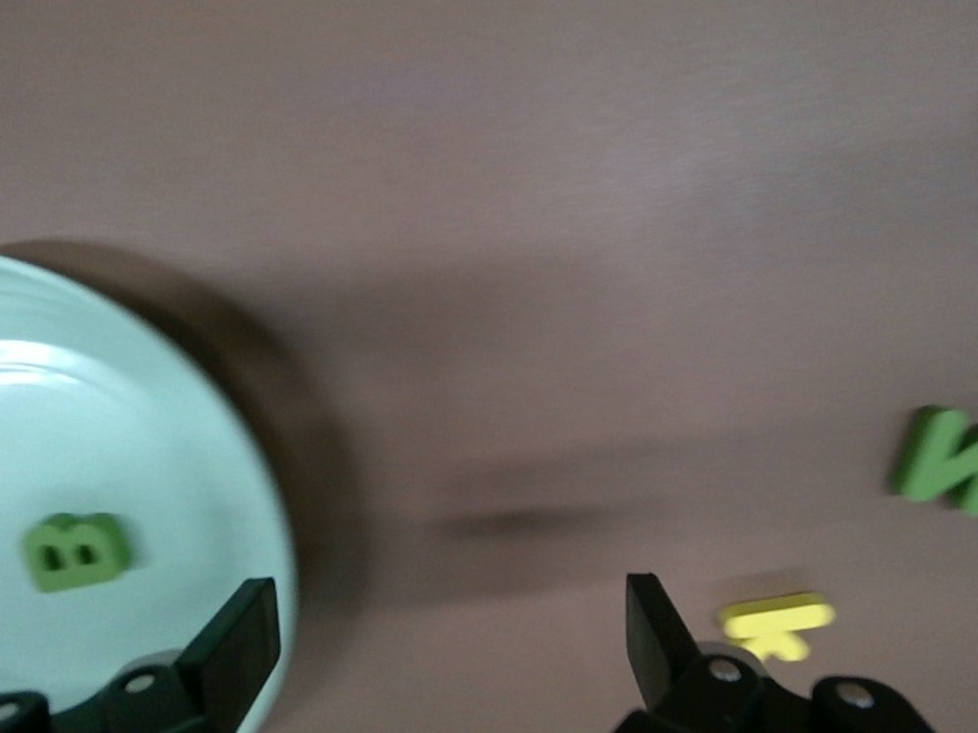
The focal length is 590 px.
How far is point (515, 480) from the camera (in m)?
0.199
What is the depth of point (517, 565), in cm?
20.6
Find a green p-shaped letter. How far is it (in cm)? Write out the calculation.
Position in the image: (72, 550)
Edge pixels: (69, 515), (83, 585)
Span in the image = √((83 − 69)² + (585 − 515)²) = 71 px
Actual span ≈ 2.4 cm
Depth = focal length × actual span / span in the image = 590 × 2.4 / 71 = 19.9 cm
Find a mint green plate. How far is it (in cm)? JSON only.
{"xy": [116, 428], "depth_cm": 19.2}
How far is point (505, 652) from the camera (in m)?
0.213
